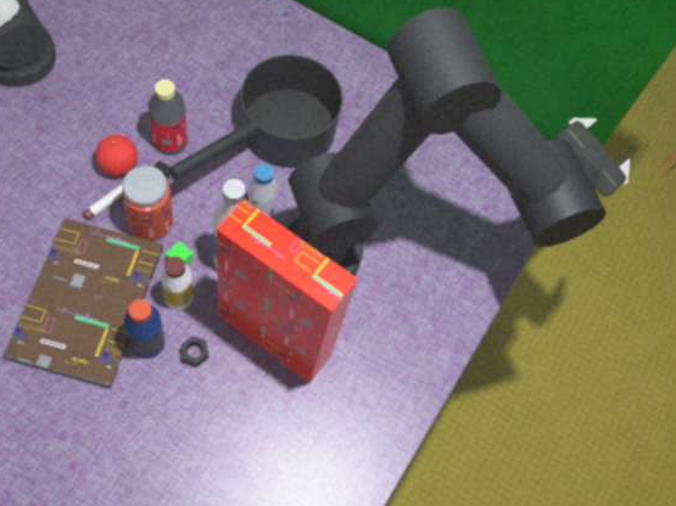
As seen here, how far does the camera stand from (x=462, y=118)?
3.321 feet

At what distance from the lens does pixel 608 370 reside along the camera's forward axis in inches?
82.23

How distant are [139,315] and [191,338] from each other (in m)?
0.134

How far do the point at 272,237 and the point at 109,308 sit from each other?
36.5cm

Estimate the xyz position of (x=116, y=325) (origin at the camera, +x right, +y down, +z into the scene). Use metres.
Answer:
(-0.335, 0.110, 1.281)

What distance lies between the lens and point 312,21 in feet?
5.249

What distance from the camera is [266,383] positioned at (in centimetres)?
128.9

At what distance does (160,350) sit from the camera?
4.202ft

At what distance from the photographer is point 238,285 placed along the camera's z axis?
3.830ft

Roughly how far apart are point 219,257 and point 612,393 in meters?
1.274

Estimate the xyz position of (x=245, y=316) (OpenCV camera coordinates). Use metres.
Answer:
(-0.136, 0.094, 1.250)

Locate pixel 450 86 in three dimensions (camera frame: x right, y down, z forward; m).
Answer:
(0.123, -0.184, 0.948)

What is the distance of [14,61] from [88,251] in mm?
363

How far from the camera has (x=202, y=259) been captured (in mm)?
1364

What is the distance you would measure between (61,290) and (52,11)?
0.567 m

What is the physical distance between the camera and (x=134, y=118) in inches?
57.56

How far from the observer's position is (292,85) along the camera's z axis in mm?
1512
